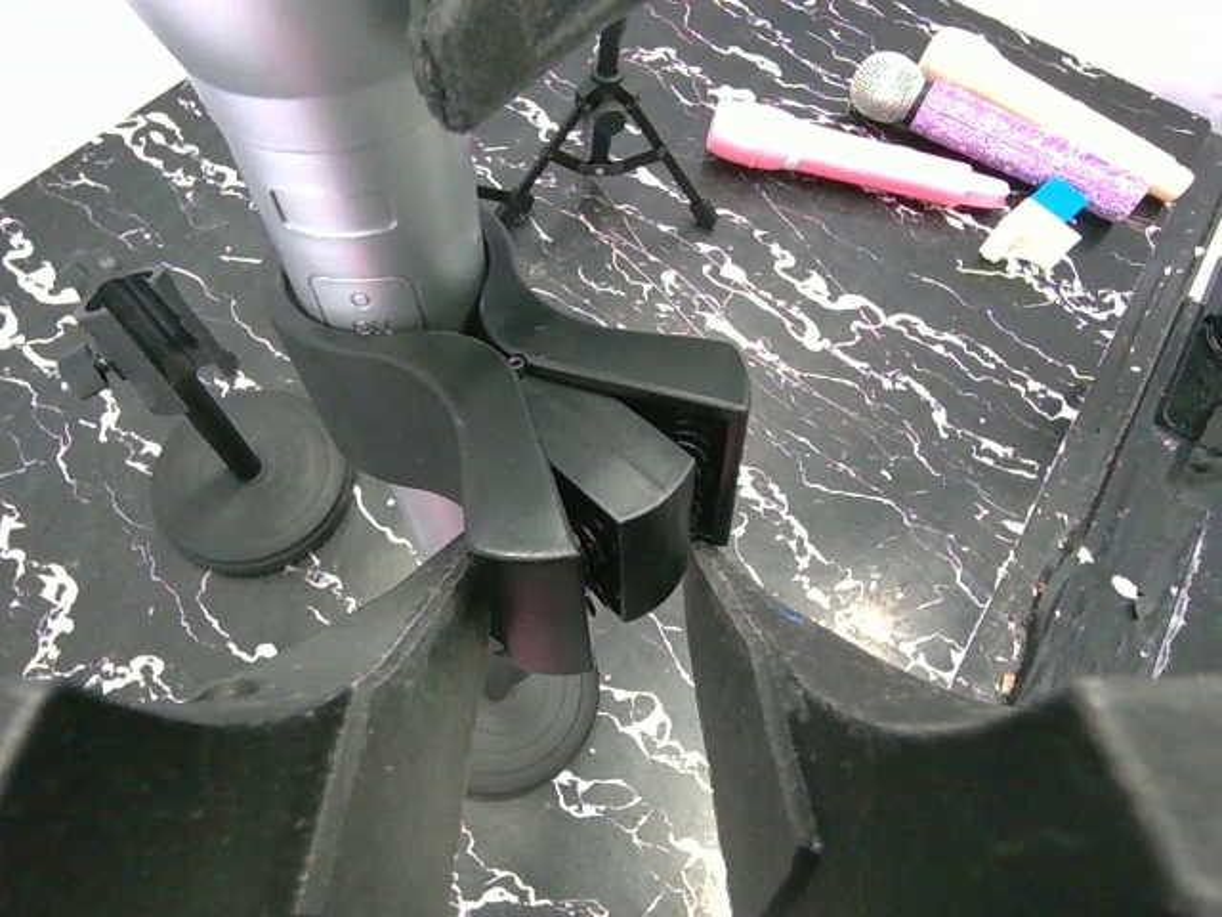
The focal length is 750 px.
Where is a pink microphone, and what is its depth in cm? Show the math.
Location: (753, 134)
Edges: (711, 127), (1007, 186)
Apparent size = sqrt((1007 - 711)^2 + (186 - 127)^2) = 302 px
Actual size: about 23.5 cm
Distance = focal length * actual size / apparent size = 750 * 23.5 / 302 = 58.4 cm
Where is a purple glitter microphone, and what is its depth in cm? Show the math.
Location: (888, 90)
Edges: (856, 72), (1131, 209)
Apparent size = sqrt((1131 - 856)^2 + (209 - 72)^2) = 307 px
Actual size: about 23.9 cm
Distance = focal length * actual size / apparent size = 750 * 23.9 / 307 = 58.4 cm
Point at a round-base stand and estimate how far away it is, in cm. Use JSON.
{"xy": [235, 526], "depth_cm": 41.9}
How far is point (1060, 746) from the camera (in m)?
0.038
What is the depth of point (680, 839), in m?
0.385
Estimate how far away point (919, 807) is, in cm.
5.1
